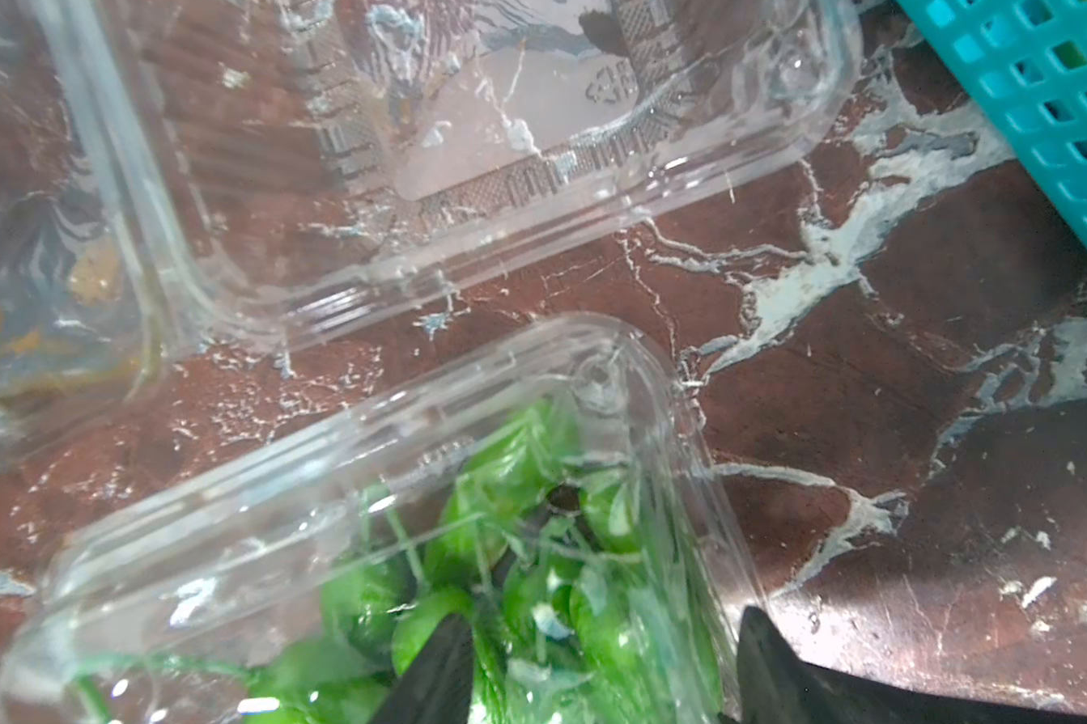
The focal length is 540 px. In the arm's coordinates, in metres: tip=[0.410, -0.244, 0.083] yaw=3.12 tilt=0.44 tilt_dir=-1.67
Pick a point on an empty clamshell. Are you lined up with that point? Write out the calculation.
Empty clamshell: pixel (466, 91)
Spot straight below the gripper: (594, 497)
Offset right in the picture ≈ -0.035 m
Offset up in the picture ≈ 0.110 m
Picture right, in the arm's axes = (cos(yaw), sin(yaw)) = (cos(3.12), sin(3.12)) = (-1.000, 0.022)
Picture up, in the arm's axes = (-sin(yaw), cos(yaw)) = (-0.022, -1.000)
Move = offset right × picture right + offset up × picture up = -0.035 × (-1.000, 0.022) + 0.110 × (-0.022, -1.000) = (0.033, -0.111) m
Target = tip + move = (0.410, -0.244) + (0.033, -0.111) = (0.443, -0.355) m
Length of the move = √(0.033² + (-0.111)²) = 0.116 m
Lined up (within 0.02 m)? 0.116 ≥ 0.02, so no
